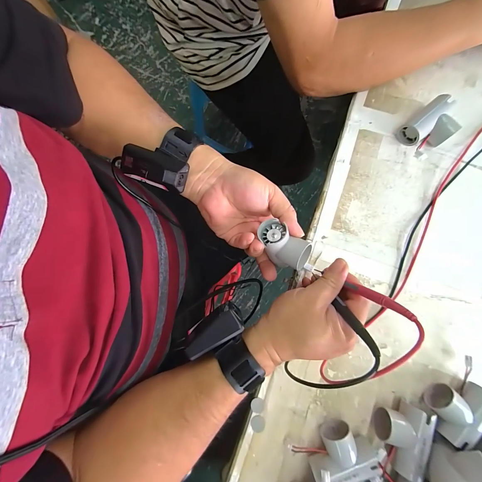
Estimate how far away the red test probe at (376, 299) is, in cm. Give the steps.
Edge pixels: (344, 282), (417, 319)
Physical size ≈ 8.7 cm
Size in pixels = √((417 − 344)² + (319 − 282)²) = 82 px
Focal length ≈ 240 px
Distance = focal length × physical size / size in pixels = 240 × 8.7 / 82 = 25.5 cm
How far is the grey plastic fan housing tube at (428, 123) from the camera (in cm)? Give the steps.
Edge pixels: (401, 143), (455, 100)
Physical size ≈ 9.6 cm
Size in pixels = √((455 − 401)² + (143 − 100)²) = 69 px
Distance = focal length × physical size / size in pixels = 240 × 9.6 / 69 = 33.4 cm
